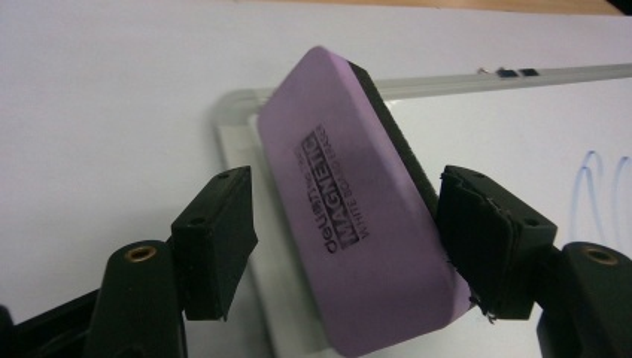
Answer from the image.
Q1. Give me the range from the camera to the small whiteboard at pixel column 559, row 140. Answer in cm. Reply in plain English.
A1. The small whiteboard at pixel column 559, row 140 appears at a camera distance of 22.8 cm.

